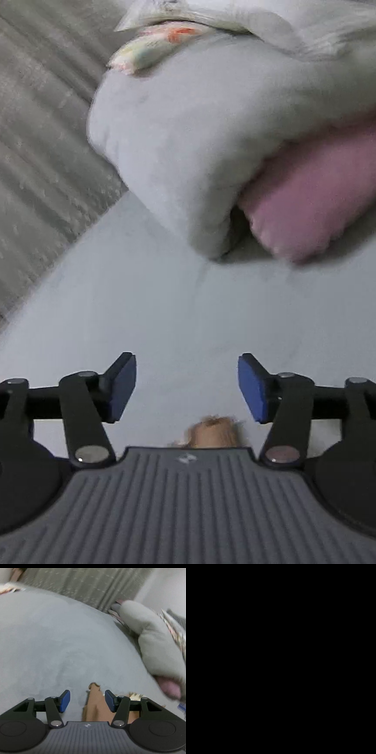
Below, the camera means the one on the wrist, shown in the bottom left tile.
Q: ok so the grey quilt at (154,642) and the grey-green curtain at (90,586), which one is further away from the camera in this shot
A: The grey-green curtain.
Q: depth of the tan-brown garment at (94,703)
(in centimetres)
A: Roughly 21.0 centimeters.
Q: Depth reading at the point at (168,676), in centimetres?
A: Roughly 46.2 centimeters.
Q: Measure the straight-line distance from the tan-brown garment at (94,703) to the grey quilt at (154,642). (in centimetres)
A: Roughly 52.5 centimeters.
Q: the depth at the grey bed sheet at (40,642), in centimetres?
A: Roughly 29.1 centimeters.
